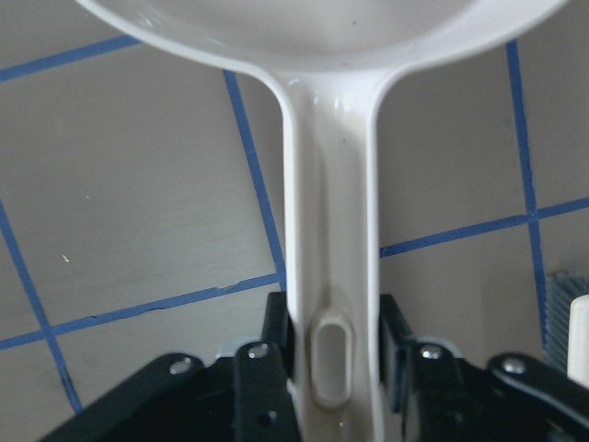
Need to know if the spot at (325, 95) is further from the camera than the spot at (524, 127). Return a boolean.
false
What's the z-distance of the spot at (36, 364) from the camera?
~0.412 metres
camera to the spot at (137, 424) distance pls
~0.087 metres
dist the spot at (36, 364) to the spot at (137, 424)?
~0.406 metres
